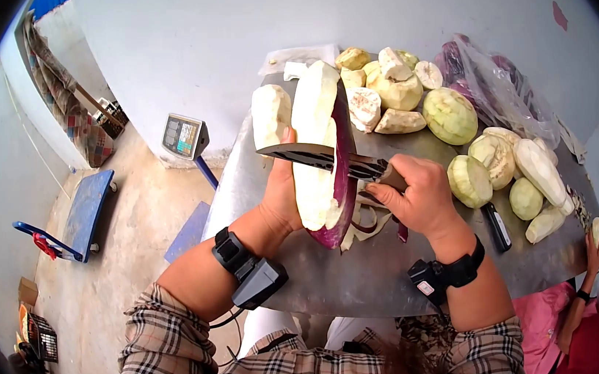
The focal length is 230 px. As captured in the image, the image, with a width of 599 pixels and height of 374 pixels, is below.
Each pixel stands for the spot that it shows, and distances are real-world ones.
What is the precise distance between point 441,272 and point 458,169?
192mm

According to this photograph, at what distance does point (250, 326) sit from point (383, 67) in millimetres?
753

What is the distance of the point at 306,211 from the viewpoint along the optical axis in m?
0.245

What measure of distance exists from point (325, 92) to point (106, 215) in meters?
1.988

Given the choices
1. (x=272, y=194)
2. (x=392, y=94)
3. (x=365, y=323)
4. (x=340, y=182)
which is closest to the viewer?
(x=340, y=182)

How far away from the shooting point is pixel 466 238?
0.684 ft

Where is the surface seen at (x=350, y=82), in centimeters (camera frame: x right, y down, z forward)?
(11.7, -24.5, 47.5)

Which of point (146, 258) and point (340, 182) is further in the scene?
point (146, 258)

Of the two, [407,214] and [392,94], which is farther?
[392,94]

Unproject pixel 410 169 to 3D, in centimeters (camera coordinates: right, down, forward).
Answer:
(12.0, -2.0, 22.4)

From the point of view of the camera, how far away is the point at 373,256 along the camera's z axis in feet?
1.005

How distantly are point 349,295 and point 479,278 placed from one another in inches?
7.06

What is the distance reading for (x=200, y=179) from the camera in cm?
137.1

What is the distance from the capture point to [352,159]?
0.752 ft

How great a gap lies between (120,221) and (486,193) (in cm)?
196.1

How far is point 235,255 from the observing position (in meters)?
0.238

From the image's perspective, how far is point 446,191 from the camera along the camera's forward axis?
0.222 m

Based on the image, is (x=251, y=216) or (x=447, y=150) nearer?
(x=251, y=216)

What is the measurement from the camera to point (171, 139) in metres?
0.768

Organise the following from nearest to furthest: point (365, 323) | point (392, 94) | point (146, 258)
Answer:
point (392, 94) → point (365, 323) → point (146, 258)

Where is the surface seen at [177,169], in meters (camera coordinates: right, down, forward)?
(-0.896, -0.140, 1.483)

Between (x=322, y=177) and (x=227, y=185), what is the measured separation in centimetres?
22.7

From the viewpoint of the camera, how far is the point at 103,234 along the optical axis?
49.17 inches
